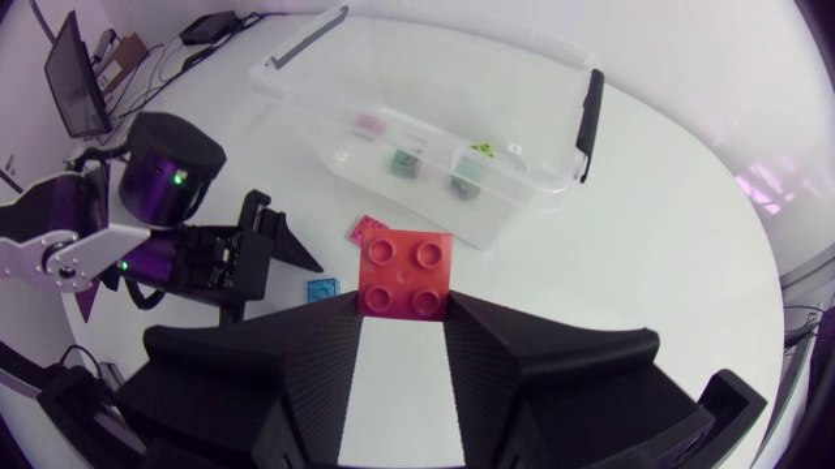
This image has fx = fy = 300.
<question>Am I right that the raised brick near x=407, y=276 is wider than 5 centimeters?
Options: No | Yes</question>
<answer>No</answer>
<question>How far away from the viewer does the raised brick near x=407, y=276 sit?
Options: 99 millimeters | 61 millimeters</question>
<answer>99 millimeters</answer>
